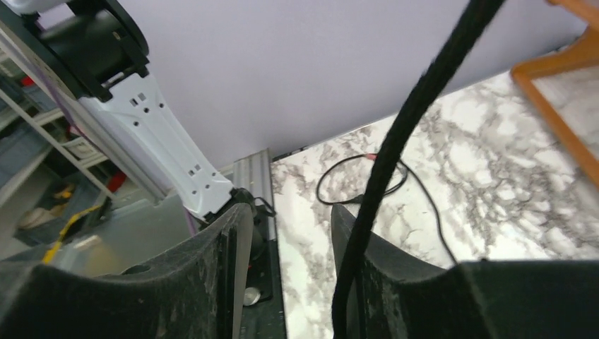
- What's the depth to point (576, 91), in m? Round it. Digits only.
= 0.54
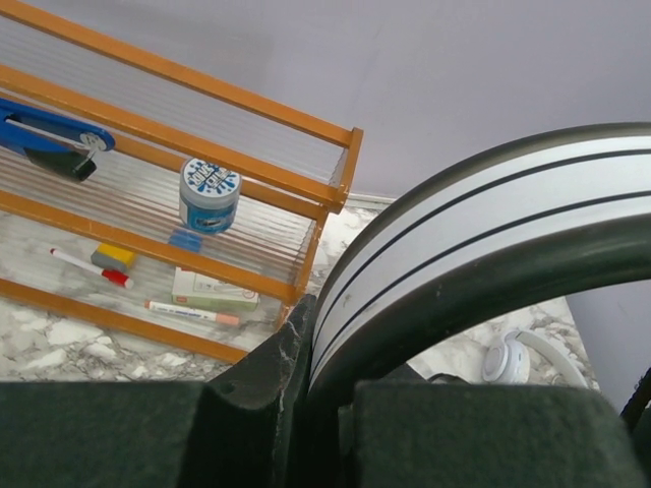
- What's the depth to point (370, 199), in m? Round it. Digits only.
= 0.84
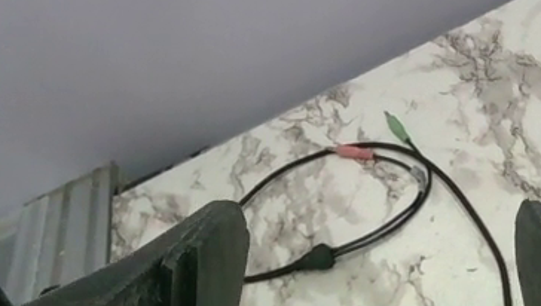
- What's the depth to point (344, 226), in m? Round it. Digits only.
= 0.46
